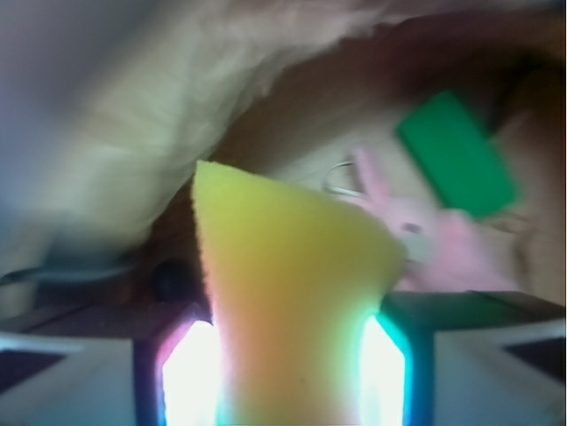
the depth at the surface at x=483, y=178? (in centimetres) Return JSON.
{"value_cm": 14.3}
